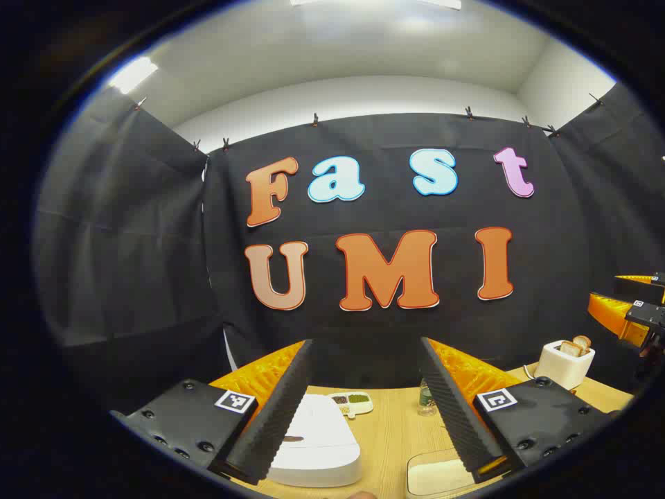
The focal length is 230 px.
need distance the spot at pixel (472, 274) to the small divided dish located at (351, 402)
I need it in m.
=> Straight line: 0.653 m.
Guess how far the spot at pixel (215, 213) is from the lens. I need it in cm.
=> 105.6 cm from the camera.
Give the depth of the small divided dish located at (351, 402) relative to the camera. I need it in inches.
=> It's about 22.8 in away.
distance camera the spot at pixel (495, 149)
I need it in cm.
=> About 64.4 cm.
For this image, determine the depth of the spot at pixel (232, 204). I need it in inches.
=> It's 41.2 in away.
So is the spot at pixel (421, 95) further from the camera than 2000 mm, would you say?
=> No.
